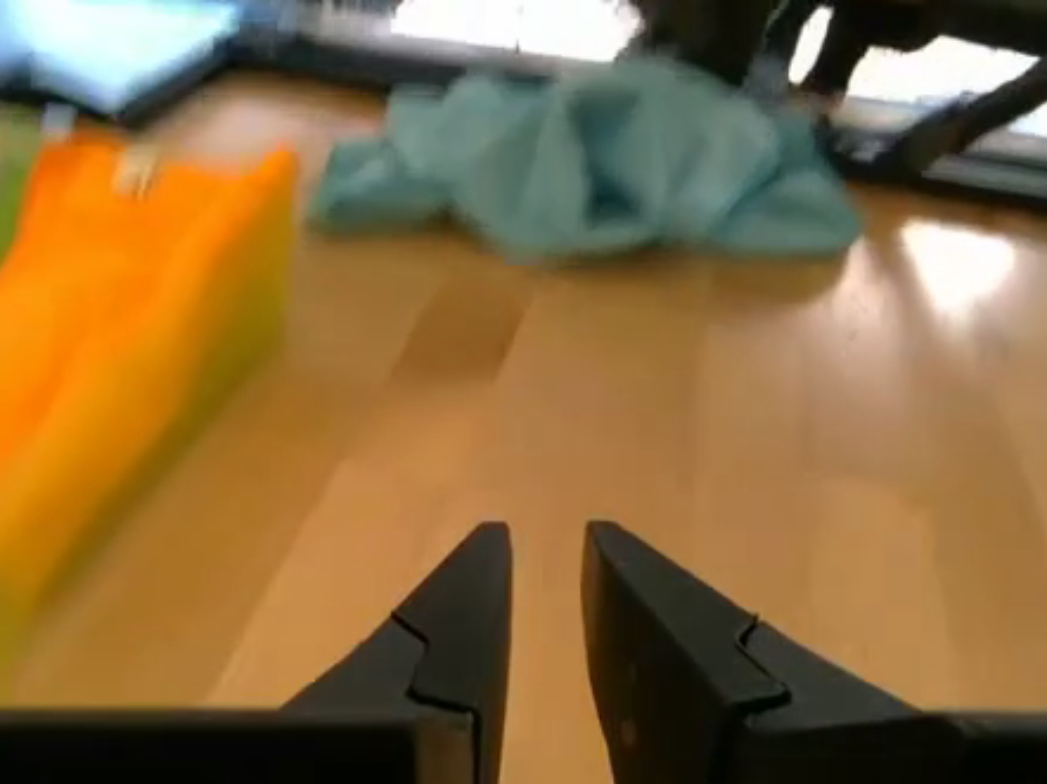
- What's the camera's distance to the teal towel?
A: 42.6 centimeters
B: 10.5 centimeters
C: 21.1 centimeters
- A
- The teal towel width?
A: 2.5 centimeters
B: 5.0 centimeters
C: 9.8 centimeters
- C
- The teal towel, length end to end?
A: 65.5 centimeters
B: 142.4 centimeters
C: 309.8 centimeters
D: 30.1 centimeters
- D
